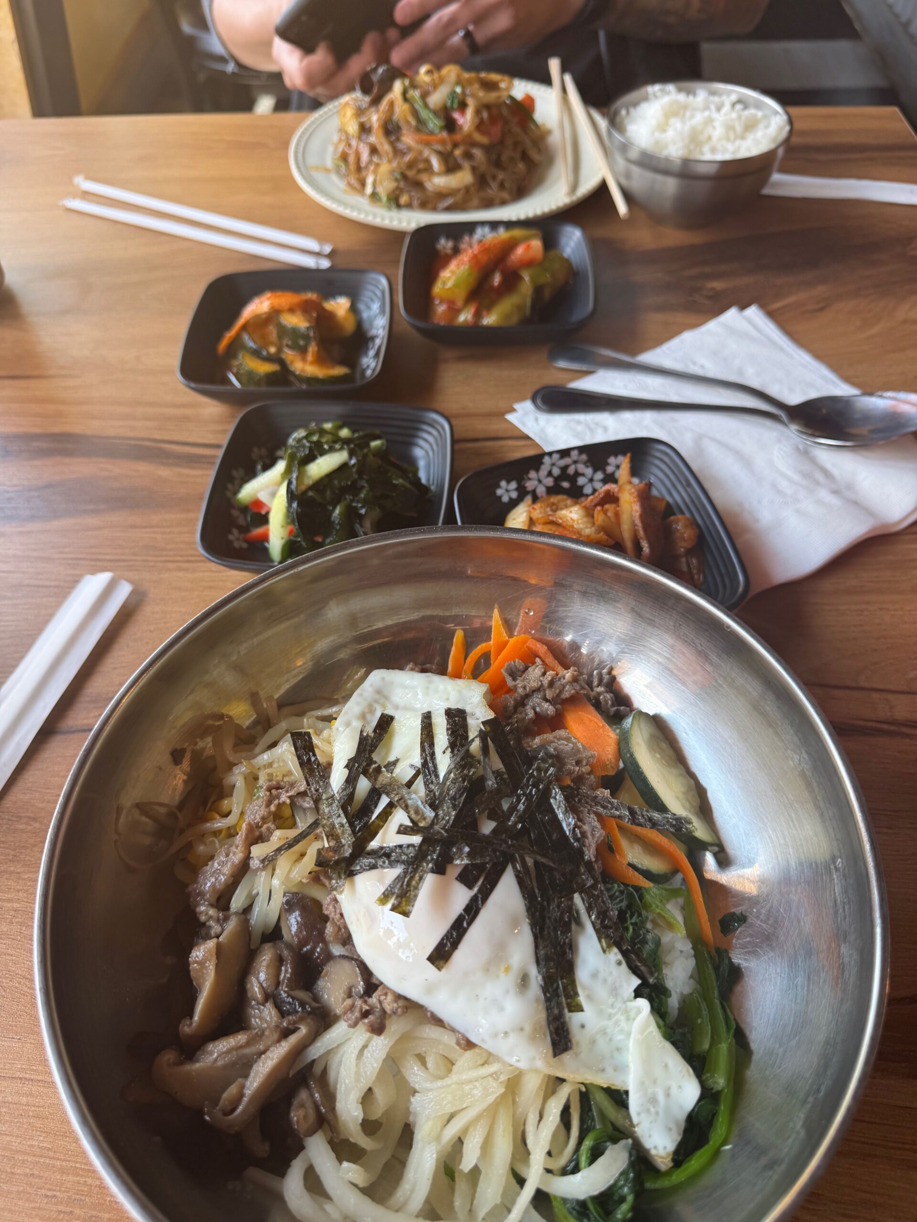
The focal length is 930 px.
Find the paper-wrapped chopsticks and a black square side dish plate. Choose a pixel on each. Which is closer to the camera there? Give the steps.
Paper-wrapped chopsticks: at (198, 234), depth ≈ 66.9 cm
Black square side dish plate: at (597, 472), depth ≈ 49.8 cm
Compare the depths: 49.8 < 66.9
Closer to the camera: black square side dish plate
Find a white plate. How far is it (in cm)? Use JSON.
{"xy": [370, 213], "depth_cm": 64.9}
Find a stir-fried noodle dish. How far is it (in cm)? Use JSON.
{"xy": [437, 140], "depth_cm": 64.5}
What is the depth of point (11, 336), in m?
0.61
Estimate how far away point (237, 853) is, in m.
0.36
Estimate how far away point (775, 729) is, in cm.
35.5
